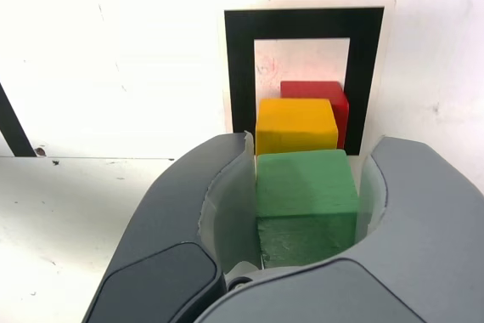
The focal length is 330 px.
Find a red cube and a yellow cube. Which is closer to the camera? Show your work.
Red cube: pixel (319, 90), depth: about 21.6 cm
Yellow cube: pixel (295, 125), depth: about 16.5 cm
Compare the depths: 16.5 < 21.6
Closer: yellow cube
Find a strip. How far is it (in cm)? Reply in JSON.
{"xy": [5, 111], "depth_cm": 25.5}
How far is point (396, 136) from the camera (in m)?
0.246
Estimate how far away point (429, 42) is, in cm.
20.8
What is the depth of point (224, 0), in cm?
20.2
